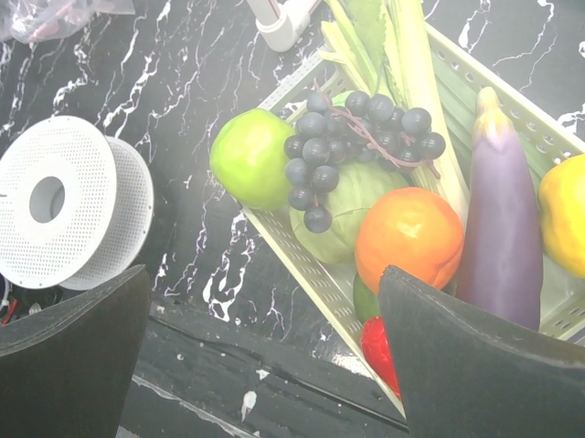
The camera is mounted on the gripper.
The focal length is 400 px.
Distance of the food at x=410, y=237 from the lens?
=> Approx. 255 mm.
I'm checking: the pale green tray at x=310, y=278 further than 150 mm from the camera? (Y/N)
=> Y.
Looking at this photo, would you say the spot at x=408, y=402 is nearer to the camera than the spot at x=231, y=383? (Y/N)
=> Y.
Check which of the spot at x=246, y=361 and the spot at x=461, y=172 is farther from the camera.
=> The spot at x=246, y=361.
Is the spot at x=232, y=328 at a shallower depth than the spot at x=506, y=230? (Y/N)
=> N.
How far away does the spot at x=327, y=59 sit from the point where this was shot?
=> Approx. 325 mm.
